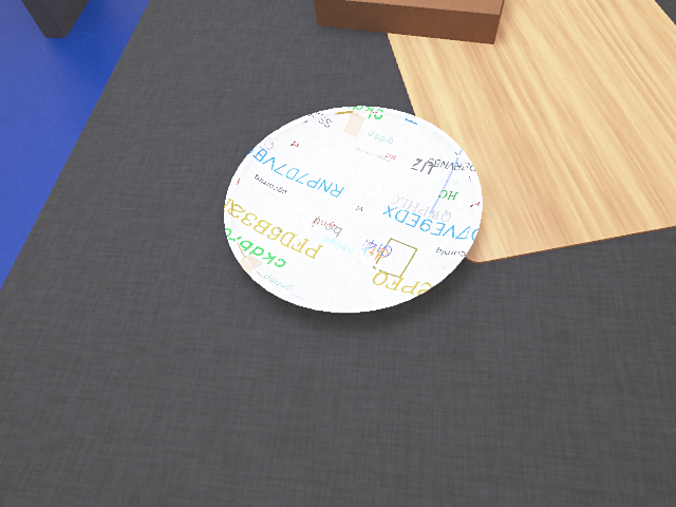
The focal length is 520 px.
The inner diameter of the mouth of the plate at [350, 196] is 14.5 cm.
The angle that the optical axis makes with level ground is 58°.
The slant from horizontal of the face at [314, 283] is 18°.
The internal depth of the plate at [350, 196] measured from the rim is 0.9 cm.
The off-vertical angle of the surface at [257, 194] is 71°.
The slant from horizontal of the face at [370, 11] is 90°.
